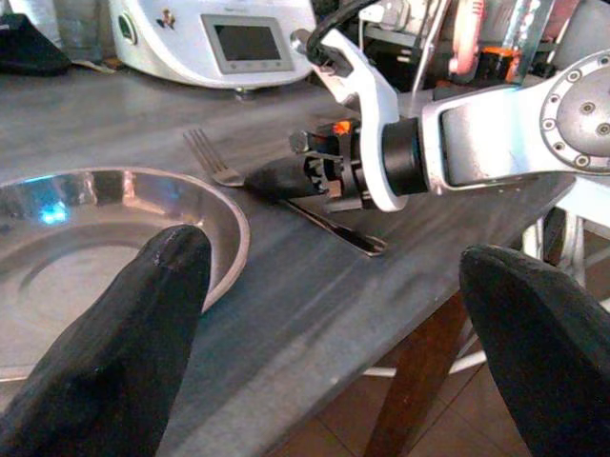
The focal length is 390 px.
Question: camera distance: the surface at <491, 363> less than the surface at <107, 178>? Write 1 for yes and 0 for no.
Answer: 1

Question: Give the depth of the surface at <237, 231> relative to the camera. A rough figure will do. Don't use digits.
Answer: twenty-two centimetres

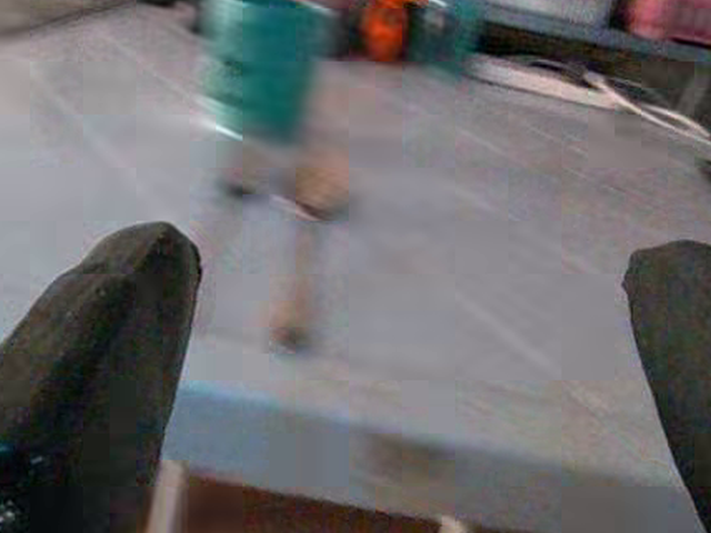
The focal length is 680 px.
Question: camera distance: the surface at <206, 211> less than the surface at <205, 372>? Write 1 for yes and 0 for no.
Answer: 0

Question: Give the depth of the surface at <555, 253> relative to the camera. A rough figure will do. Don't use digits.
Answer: thirty-nine centimetres

